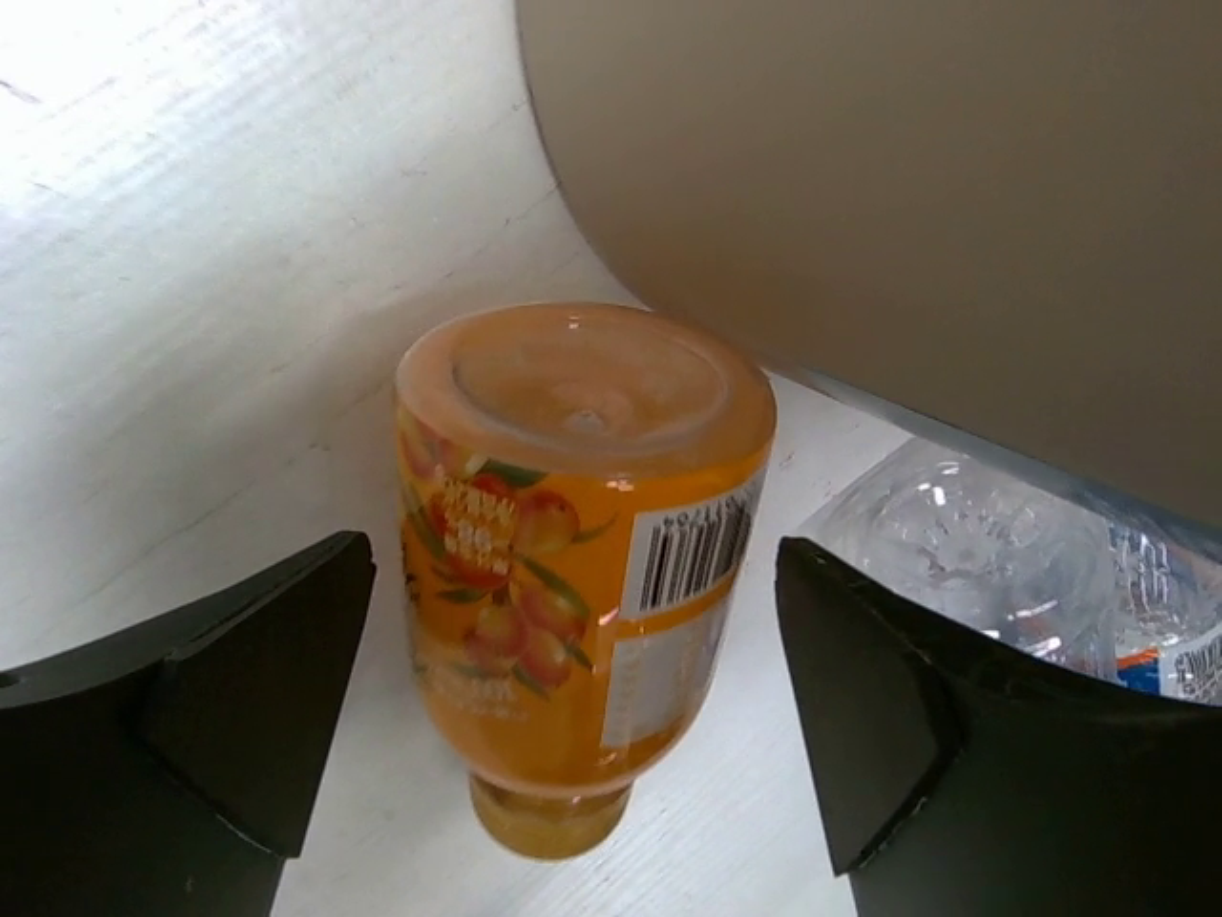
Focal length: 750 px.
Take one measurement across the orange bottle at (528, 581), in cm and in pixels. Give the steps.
Physical size ≈ 5.4 cm
Opposite edges: (405, 581), (736, 581)
Size in the image = 736 − 405 = 331 px
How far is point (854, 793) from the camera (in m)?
0.102
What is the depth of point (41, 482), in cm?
13.3
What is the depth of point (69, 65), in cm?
11.7
